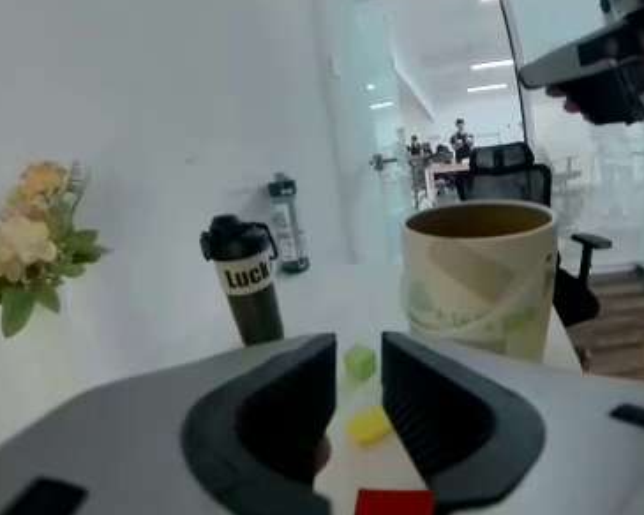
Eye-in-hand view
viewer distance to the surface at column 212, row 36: 0.449 m
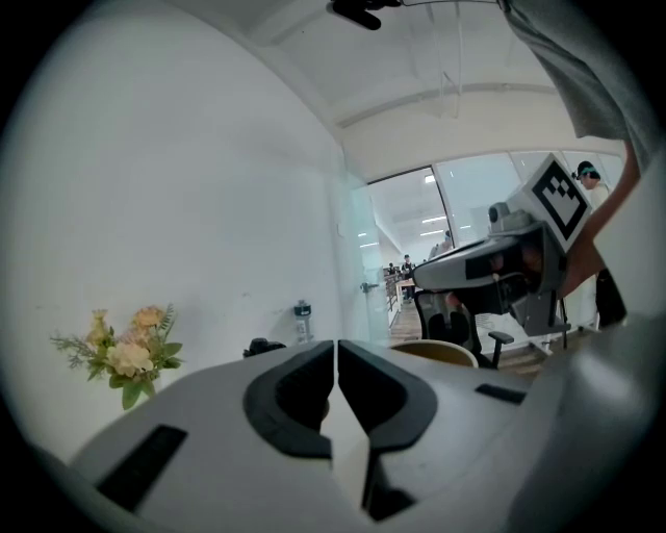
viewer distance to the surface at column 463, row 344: 0.899 m
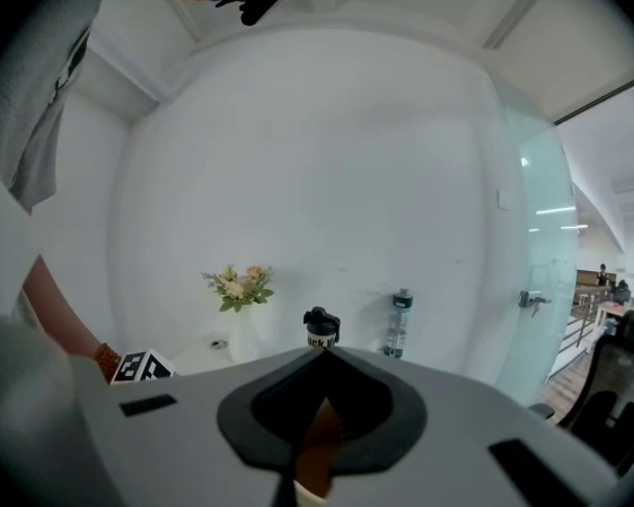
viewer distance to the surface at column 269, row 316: 0.630 m
